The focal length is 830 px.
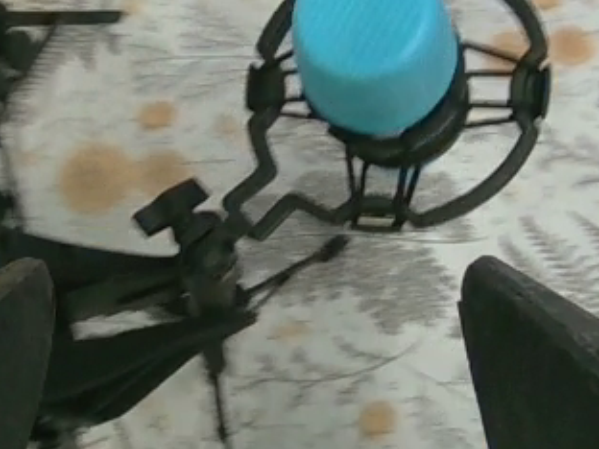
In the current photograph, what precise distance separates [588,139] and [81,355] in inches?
14.45

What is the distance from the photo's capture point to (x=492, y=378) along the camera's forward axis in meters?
0.135

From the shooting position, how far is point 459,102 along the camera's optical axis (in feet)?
0.769

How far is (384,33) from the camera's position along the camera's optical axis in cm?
19.8

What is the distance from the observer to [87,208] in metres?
0.484

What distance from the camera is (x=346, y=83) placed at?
0.201 metres

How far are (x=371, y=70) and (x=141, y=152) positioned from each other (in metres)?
0.322

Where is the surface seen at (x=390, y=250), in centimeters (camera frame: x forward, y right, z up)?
(49.4, 5.3, -1.5)

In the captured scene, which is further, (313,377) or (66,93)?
(66,93)

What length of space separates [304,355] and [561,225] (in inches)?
6.94

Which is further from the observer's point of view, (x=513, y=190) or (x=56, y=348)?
(x=513, y=190)

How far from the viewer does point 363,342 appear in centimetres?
47.6

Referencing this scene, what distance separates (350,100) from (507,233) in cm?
32.0

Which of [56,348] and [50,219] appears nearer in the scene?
[56,348]

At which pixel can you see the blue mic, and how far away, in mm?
(373,41), 198 mm

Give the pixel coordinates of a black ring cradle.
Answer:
[484,116]

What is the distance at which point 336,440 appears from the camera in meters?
0.458

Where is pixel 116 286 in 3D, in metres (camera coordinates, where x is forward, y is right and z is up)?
(0.319, -0.071, -0.024)

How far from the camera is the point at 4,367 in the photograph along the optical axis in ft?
0.404
